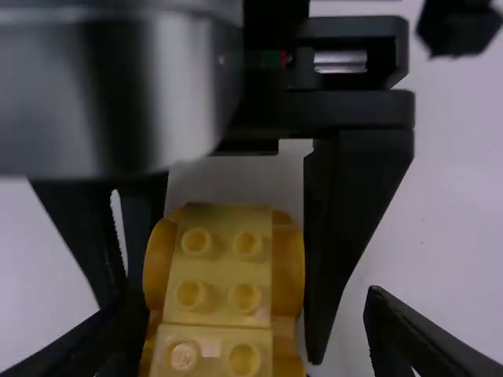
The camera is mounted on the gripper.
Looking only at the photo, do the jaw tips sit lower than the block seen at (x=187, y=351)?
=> No.
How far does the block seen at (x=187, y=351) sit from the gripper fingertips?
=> 0.026 m from the fingertips.
